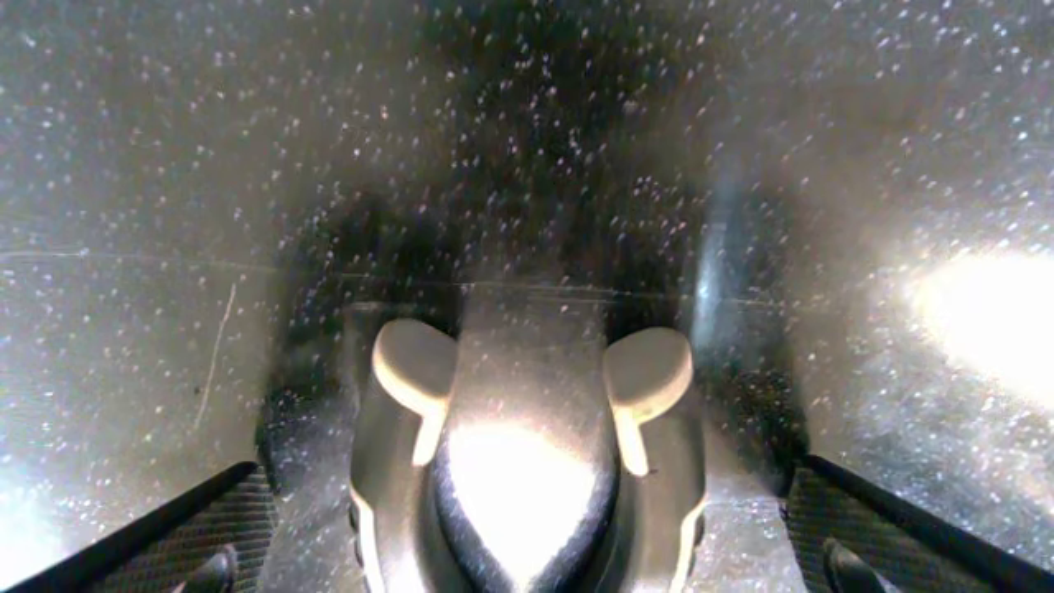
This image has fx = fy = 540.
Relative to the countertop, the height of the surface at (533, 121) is 0.00 m.
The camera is 0.07 m above the countertop.
